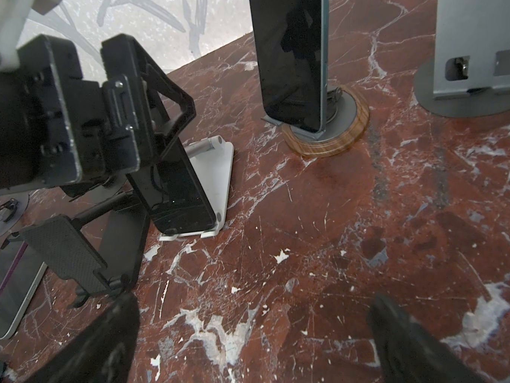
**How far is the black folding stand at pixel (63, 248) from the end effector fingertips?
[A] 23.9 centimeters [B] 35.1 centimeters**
A

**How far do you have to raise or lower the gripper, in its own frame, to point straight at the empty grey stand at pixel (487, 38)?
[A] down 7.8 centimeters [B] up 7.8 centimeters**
B

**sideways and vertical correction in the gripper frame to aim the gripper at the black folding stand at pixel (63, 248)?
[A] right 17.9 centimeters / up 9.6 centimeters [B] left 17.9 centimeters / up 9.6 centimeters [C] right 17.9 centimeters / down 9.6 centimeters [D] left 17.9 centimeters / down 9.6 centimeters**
D

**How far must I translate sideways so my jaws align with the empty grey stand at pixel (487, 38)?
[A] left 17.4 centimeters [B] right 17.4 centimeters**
B

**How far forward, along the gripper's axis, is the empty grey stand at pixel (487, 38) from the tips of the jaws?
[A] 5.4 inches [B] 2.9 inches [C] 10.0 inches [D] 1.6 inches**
A

